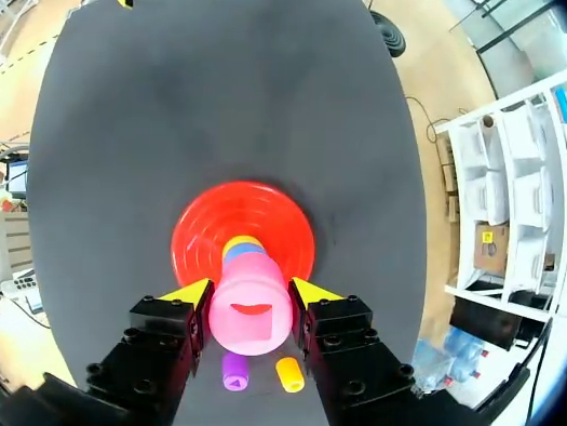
What distance separates the pink cylinder near (248, 318) from the camera? Answer in cm. Round it.
8
Say the depth of the spot at pixel (388, 64). Answer in cm. Round it.
32
Looking at this photo, what's the depth of the spot at pixel (82, 283)? Answer in cm. Round it.
23
Does the gap between the lens and the spot at pixel (105, 173) exceed 10 cm?
yes
How much is the distance from the spot at pixel (105, 173) to the pink cylinder near (248, 318)? Answer in cm. Round it.
29
how far away is the spot at pixel (320, 104) from the camera in this shot
Answer in cm. Round it.
29
closer one? the spot at pixel (133, 298) / the spot at pixel (420, 358)
spot at pixel (133, 298)
